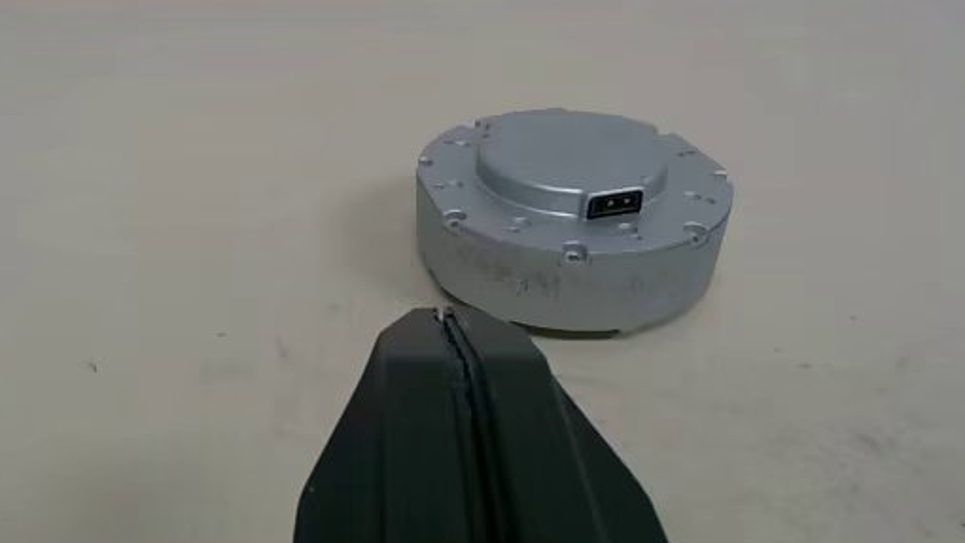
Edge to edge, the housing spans eight centimetres.
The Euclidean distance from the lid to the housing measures four centimetres.
